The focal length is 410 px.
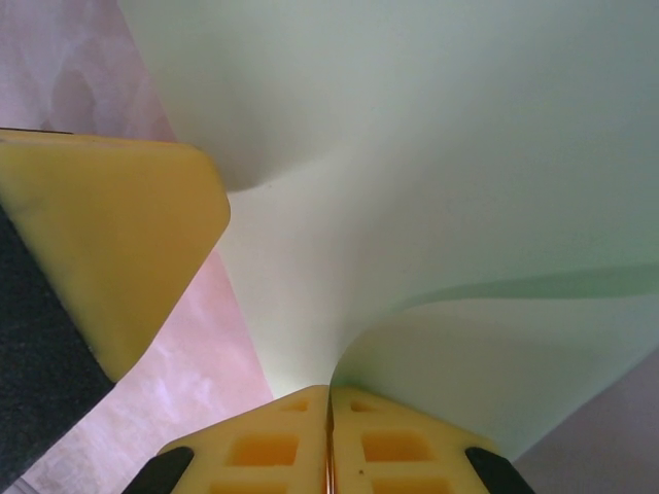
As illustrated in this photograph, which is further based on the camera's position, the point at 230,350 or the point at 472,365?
the point at 230,350

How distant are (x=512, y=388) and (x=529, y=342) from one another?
0.40 inches

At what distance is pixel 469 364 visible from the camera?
7.2 cm

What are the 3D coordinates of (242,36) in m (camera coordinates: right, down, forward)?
(-0.016, -0.040, 0.074)

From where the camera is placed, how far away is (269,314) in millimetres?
97

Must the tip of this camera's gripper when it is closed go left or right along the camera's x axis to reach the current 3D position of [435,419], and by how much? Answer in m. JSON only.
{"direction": "right", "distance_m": 0.018}

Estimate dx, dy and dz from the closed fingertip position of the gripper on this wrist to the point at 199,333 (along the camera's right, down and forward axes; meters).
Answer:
(-0.039, -0.011, 0.026)

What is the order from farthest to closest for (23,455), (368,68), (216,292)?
(216,292)
(368,68)
(23,455)

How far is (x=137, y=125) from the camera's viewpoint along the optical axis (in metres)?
0.101

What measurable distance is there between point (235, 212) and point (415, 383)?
54mm

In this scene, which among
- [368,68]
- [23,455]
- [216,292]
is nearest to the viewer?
[23,455]

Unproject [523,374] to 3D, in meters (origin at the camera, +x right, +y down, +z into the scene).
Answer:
(0.032, 0.020, 0.067)

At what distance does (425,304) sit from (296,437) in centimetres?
3.2

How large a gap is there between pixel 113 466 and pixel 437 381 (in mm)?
214

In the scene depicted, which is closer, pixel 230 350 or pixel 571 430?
pixel 571 430

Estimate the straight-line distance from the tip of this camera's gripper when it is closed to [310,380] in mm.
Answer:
8

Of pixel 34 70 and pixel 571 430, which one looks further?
pixel 34 70

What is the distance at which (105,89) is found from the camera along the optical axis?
0.103 metres

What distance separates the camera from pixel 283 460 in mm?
71

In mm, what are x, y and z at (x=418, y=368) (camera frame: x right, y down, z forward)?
(17, 23, 79)

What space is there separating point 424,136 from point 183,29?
0.056 meters

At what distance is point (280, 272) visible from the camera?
9.1 cm

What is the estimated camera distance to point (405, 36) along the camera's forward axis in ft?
0.192

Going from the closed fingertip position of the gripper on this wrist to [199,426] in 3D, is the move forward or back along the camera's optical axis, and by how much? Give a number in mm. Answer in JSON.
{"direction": "forward", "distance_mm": 47}

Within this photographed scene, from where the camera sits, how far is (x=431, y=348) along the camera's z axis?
76 mm

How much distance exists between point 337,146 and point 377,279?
26 mm

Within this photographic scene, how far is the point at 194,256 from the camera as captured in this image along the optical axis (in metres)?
0.069
